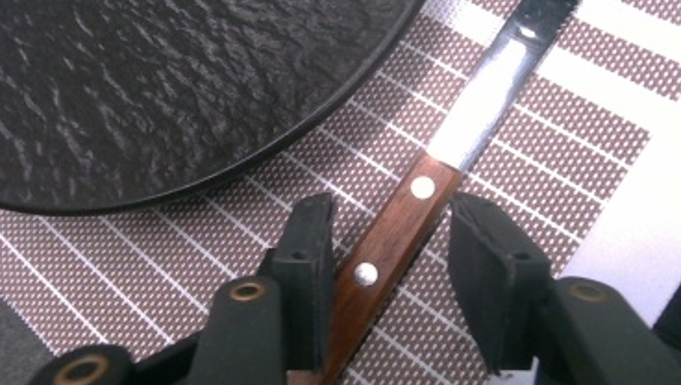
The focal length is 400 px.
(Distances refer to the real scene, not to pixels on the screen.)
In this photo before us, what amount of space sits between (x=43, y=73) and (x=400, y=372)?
0.468ft

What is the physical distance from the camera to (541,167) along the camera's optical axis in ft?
0.370

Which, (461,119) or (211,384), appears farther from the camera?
(461,119)

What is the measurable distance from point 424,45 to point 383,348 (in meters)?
0.092

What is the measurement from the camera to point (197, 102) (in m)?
0.117

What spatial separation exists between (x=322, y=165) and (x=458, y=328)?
61 millimetres

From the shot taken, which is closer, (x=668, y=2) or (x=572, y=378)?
(x=572, y=378)

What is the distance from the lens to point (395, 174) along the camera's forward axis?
0.391 feet

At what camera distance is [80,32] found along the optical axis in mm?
135

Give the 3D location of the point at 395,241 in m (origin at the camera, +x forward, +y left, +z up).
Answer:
(0.111, -0.015, -0.014)

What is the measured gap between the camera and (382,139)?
122 mm

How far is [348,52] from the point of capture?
4.22 inches

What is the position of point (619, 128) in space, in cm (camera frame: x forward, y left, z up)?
(11.2, -7.9, 1.8)

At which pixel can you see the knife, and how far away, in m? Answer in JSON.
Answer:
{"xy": [402, 241], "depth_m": 0.109}

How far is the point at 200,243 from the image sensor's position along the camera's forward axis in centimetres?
12.3

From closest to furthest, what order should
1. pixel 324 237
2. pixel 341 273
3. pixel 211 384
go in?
pixel 211 384 → pixel 324 237 → pixel 341 273

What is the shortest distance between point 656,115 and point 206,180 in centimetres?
12.5

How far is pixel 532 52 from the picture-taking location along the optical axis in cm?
12.1
